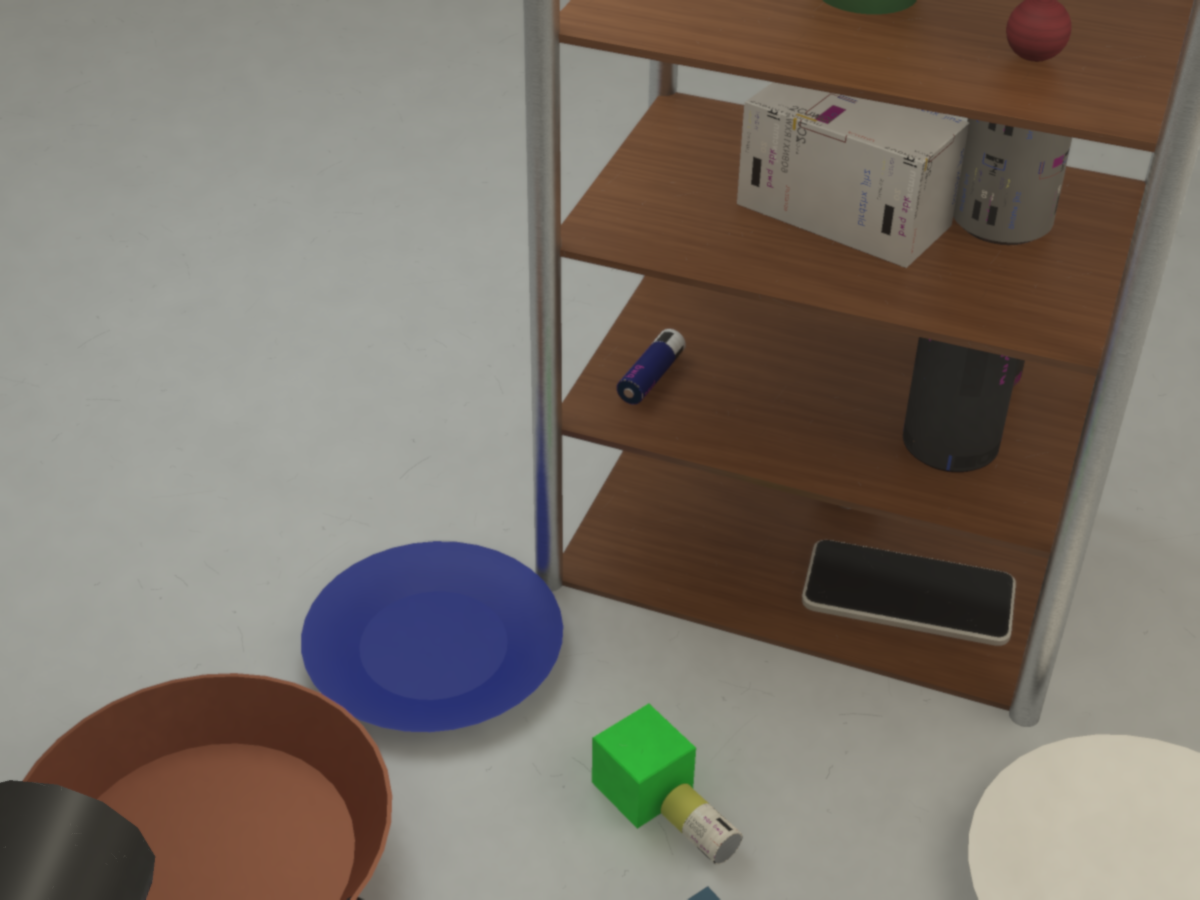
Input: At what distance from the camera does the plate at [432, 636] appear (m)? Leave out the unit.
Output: 1.2
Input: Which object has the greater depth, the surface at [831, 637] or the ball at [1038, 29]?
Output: surface at [831, 637]
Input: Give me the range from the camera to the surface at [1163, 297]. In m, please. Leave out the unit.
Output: 1.5
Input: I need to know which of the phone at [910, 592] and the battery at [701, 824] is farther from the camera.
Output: phone
